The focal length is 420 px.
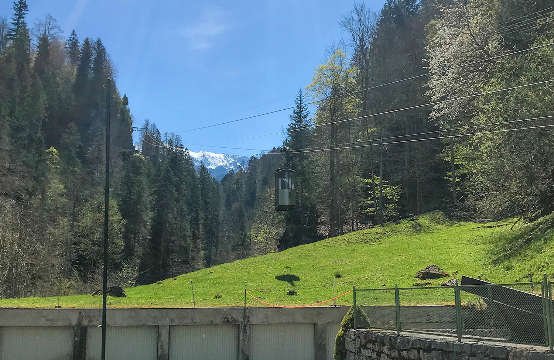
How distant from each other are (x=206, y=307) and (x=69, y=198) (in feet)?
144

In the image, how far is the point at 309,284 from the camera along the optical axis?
79.9 feet

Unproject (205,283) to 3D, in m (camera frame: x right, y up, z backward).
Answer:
(-4.57, -6.67, -26.91)

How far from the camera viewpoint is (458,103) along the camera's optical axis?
25688 millimetres

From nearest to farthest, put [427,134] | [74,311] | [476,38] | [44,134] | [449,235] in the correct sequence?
[74,311]
[476,38]
[449,235]
[427,134]
[44,134]

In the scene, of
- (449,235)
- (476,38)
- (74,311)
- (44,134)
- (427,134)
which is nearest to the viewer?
(74,311)

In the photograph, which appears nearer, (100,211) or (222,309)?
(222,309)

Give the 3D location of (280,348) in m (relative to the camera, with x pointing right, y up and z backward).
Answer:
(0.13, -7.11, -17.66)

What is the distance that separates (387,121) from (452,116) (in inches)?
819

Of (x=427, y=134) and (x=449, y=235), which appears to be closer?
(x=449, y=235)

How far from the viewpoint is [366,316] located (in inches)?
491

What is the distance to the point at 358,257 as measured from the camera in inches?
1164

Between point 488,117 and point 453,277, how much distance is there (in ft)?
26.7

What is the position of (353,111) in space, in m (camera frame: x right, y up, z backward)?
(8.37, 7.50, -45.72)

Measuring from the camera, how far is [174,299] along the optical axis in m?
21.2

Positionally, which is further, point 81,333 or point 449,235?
point 449,235

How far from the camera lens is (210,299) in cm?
2106

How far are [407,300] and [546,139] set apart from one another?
35.4ft

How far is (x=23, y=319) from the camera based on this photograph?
55.1 ft

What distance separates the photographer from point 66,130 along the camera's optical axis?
73.3 metres

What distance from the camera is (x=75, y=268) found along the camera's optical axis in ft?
152

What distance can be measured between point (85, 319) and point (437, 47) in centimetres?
2673

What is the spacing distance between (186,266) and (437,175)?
4182 centimetres
